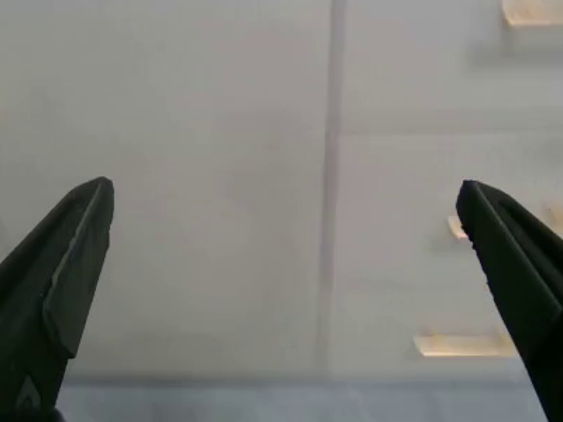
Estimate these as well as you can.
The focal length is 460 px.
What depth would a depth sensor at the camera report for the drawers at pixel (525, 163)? 51.6 centimetres
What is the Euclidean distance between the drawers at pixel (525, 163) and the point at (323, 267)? 27.2 centimetres
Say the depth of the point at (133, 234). 59.5 centimetres
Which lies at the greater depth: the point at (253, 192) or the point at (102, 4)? The point at (253, 192)
